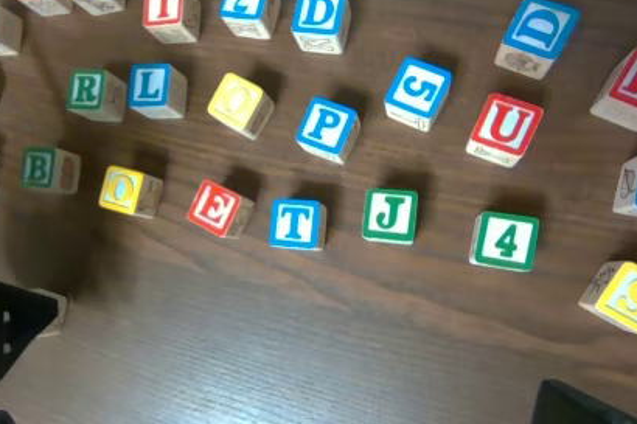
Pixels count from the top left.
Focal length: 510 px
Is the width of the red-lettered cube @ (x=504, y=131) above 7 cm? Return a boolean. false
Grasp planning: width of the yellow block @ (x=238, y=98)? about 3.0 cm
